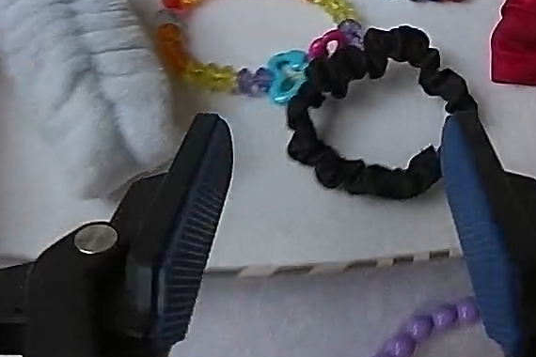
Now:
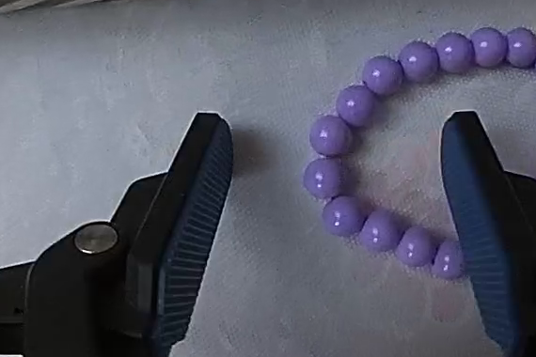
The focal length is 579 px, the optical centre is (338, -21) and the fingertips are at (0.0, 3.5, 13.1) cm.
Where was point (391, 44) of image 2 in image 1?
[427, 303]
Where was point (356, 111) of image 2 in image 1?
[400, 350]
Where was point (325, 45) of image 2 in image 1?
[380, 306]
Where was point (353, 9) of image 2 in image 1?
[401, 281]
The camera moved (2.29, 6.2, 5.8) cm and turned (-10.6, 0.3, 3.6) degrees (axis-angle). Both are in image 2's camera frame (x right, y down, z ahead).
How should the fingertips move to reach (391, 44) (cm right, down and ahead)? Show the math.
Same point in image 1: (427, 303)
Lens distortion: too large to triangulate
Depth by eye: about 14.1 cm
Right of the camera = (x - centre x) * depth / focal length = (391 - 338) * 14.1 / 579 = 1.3 cm
Down from the camera = (y - centre y) * depth / focal length = (44 - (-21)) * 14.1 / 579 = 1.6 cm
Offset = (right, down, depth) - fingertips = (1.3, 1.6, 14.1) - (0.0, 3.5, 13.1) = (1.3, -1.9, 1.0) cm
If I closed now, would that point be between the fingertips? maybe
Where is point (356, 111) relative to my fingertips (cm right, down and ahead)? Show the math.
Same point in image 1: (400, 350)
Lens distortion: too large to triangulate
Depth by eye: about 12.7 cm
Right of the camera = (x - centre x) * depth / focal length = (356 - 338) * 12.7 / 579 = 0.4 cm
Down from the camera = (y - centre y) * depth / focal length = (111 - (-21)) * 12.7 / 579 = 2.9 cm
Offset = (right, down, depth) - fingertips = (0.4, 2.9, 12.7) - (0.0, 3.5, 13.1) = (0.4, -0.6, -0.4) cm
If I closed now, would that point be between the fingertips? yes
